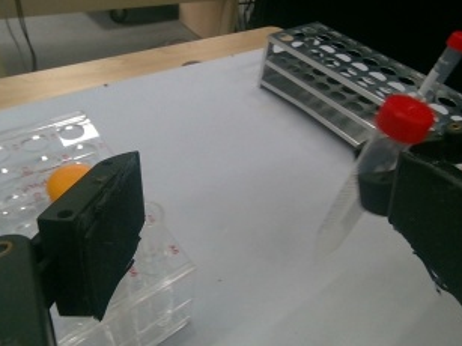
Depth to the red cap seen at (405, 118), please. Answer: Looks like 12.8 centimeters.
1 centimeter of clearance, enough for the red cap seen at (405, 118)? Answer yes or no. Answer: No.
